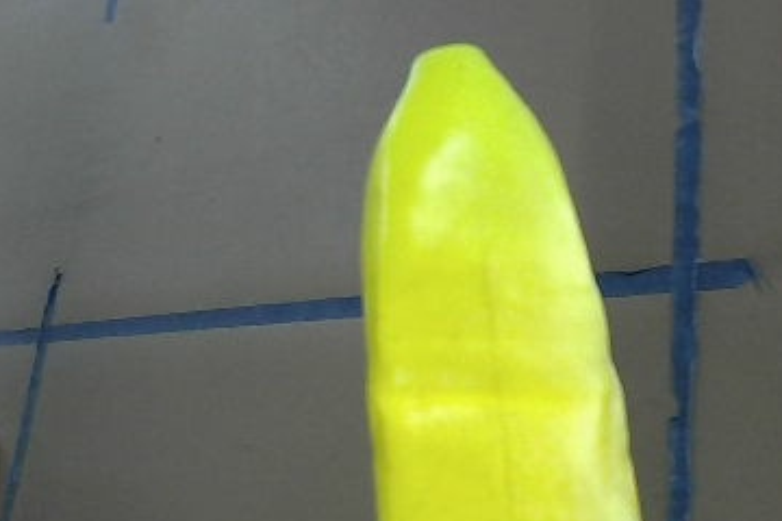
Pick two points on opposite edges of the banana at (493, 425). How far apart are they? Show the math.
True size ≈ 3.2 cm
Edges: (373, 436), (626, 414)
Apparent size = √((626 − 373)² + (436 − 414)²) = 254 px
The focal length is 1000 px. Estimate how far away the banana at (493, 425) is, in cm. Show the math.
Depth = focal length × true size ÷ apparent size = 1000 × 3.2 ÷ 254 = 12.6 cm
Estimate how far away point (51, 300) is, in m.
0.56
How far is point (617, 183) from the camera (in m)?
0.37
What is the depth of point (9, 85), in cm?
64.9
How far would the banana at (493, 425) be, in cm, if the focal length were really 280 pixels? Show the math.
Depth = focal length × true size ÷ apparent size = 280 × 3.2 ÷ 254 = 3.5 cm
